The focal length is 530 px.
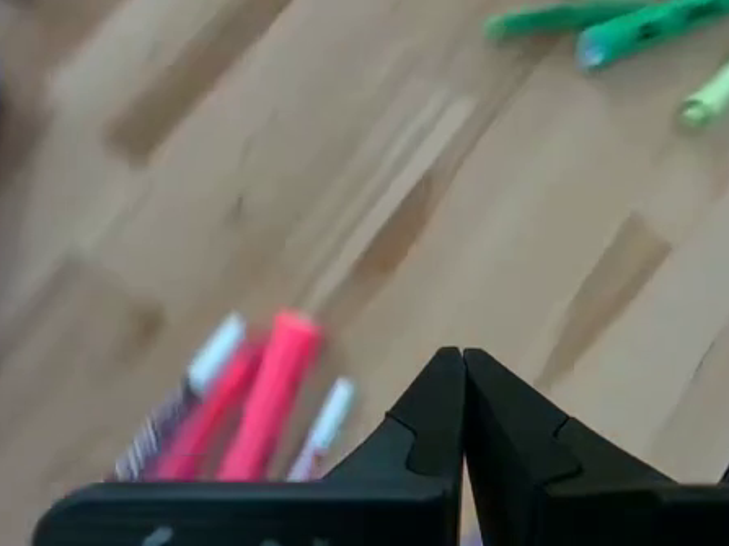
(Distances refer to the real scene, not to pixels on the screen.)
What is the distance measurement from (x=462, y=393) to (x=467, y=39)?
0.204 meters

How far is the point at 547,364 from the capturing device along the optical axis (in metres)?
0.245

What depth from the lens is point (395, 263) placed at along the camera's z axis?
23.3 cm

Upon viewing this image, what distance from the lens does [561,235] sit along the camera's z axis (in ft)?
0.810

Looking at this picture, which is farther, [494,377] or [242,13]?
[242,13]

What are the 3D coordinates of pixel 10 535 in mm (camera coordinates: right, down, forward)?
(-130, 97, 206)

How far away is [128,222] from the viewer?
0.703 feet

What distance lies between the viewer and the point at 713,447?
26.3cm

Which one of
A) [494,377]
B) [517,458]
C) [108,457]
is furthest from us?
[108,457]

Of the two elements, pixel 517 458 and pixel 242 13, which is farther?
pixel 242 13

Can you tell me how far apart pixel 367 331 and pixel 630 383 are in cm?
13.8

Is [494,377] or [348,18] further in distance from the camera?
[348,18]

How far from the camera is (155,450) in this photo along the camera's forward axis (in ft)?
0.701

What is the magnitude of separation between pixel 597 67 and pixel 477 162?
8.1cm

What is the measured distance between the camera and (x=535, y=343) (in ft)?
0.802

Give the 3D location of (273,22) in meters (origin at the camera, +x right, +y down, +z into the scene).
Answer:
(-0.037, -0.103, 0.224)

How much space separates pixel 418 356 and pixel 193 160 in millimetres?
124

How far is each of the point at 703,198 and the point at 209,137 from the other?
244mm

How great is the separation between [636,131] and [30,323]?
280 millimetres

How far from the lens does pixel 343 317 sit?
0.228m

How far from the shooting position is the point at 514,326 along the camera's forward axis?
242 mm

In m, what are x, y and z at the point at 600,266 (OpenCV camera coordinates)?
(0.117, -0.003, 0.251)

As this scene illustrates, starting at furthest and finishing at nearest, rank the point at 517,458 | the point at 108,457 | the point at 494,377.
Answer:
the point at 108,457
the point at 494,377
the point at 517,458
